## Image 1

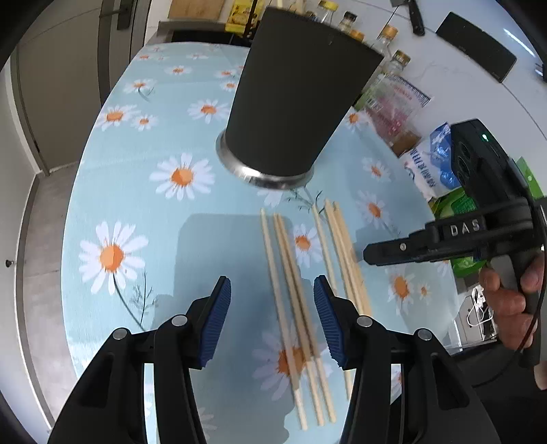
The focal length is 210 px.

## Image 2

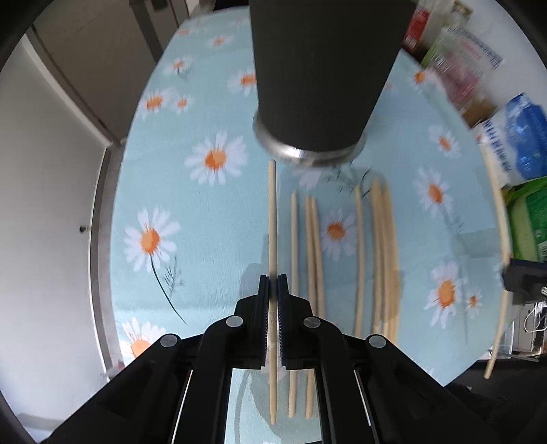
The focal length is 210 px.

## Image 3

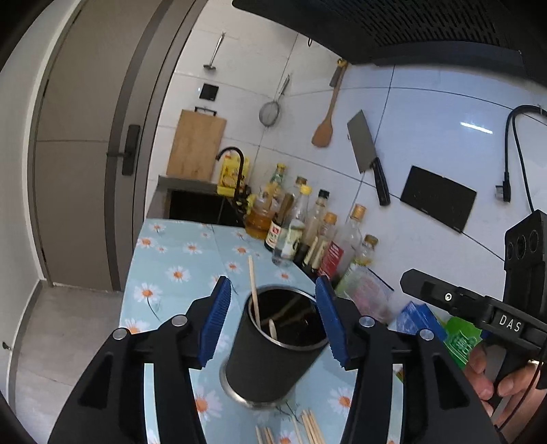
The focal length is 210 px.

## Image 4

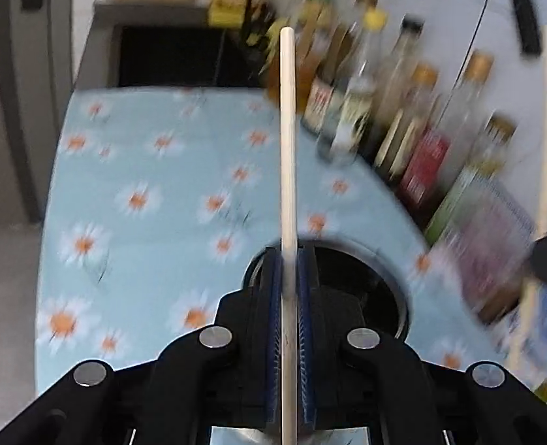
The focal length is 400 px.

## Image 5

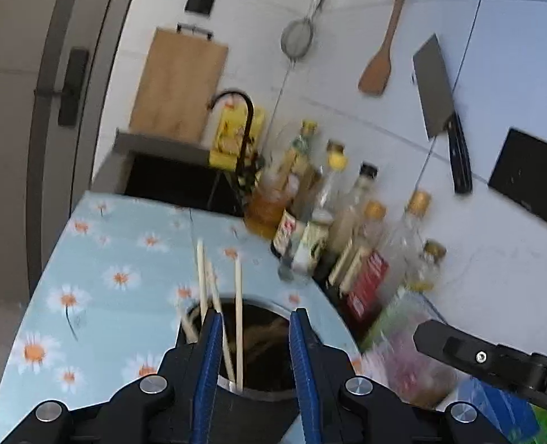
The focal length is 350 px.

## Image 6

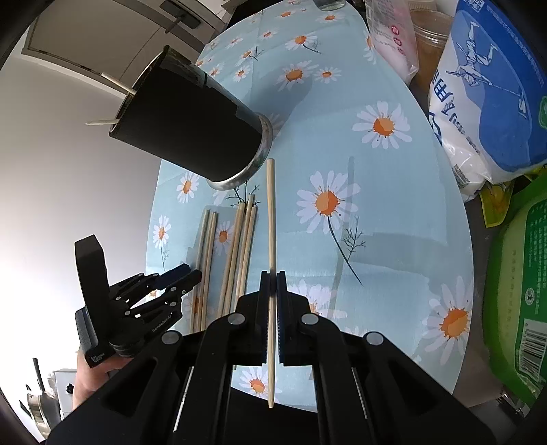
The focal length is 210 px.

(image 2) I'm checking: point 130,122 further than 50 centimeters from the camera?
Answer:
yes
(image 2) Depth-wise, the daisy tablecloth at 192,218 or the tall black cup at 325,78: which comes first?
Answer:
tall black cup
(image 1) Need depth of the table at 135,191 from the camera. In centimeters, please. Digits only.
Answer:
16.0
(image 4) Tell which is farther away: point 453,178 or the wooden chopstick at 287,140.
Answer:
point 453,178
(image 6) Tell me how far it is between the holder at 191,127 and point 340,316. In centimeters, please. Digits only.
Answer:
21.5
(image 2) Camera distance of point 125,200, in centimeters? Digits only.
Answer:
19.1
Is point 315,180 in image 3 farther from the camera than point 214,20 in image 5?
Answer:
no
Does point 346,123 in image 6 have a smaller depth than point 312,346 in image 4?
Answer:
no
